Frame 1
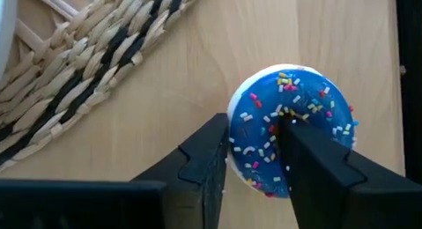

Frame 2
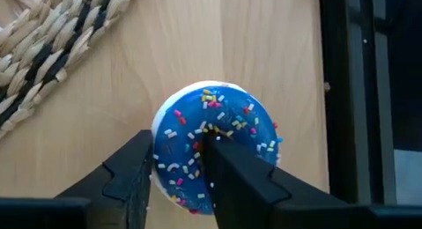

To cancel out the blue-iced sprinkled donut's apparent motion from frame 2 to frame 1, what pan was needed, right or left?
Right

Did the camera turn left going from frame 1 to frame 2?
No

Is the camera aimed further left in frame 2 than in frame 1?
No

